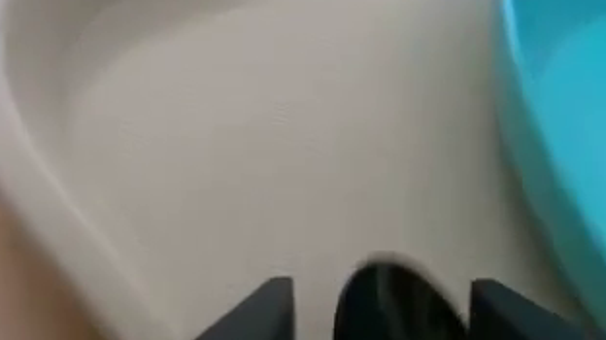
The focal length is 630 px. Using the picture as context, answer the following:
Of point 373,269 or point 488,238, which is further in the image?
point 488,238

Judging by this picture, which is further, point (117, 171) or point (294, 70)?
point (294, 70)

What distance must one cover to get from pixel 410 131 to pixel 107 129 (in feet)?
0.279

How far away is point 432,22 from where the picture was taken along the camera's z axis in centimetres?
21.1

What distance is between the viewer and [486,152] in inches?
7.53

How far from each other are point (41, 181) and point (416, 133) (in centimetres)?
10.8

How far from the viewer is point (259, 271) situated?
147 mm

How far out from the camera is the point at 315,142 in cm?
17.1

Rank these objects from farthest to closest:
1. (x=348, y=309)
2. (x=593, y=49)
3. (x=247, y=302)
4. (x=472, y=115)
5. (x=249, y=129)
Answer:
(x=593, y=49) → (x=472, y=115) → (x=249, y=129) → (x=348, y=309) → (x=247, y=302)

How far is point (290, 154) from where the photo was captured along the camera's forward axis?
0.166 metres

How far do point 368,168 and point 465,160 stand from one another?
3.4cm

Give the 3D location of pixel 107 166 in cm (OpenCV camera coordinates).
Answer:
(-4.4, -0.1, 14.6)

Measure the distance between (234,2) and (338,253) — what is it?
78 mm

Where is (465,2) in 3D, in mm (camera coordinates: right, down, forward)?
(58, -59, 222)

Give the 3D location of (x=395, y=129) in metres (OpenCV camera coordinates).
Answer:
(0.027, -0.012, 0.184)

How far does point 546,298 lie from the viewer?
0.171 metres

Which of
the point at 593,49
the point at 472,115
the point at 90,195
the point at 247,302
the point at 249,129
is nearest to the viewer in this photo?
the point at 247,302

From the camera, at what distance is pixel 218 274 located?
0.468 ft

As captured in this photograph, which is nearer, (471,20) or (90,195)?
(90,195)

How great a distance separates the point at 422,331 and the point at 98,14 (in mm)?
111

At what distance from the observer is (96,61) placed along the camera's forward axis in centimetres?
15.7

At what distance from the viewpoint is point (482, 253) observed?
17.2 cm

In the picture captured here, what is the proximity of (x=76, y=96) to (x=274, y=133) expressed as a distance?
49mm
